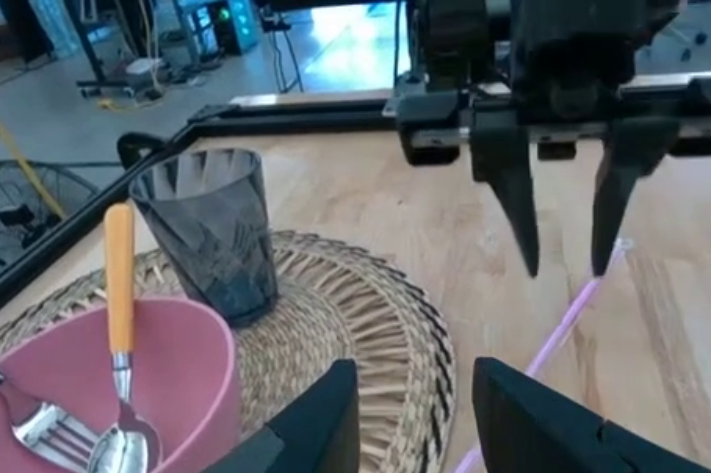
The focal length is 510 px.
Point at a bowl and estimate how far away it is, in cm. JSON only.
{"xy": [97, 393], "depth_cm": 30.7}
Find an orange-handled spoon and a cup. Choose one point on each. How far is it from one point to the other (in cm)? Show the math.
Orange-handled spoon: at (119, 315), depth ≈ 29.3 cm
Cup: at (213, 227), depth ≈ 33.0 cm
Gap across the image ≈ 7.0 cm
Depth gap = 33.0 − 29.3 = 3.7 cm
Distance = √(gap across the image² + depth gap²) = √(7.0² + 3.7²) = 7.9 cm
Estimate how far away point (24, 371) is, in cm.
28.5
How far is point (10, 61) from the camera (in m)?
5.116
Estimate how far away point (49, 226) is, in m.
1.674
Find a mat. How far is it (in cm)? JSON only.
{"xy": [362, 315], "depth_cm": 38.4}
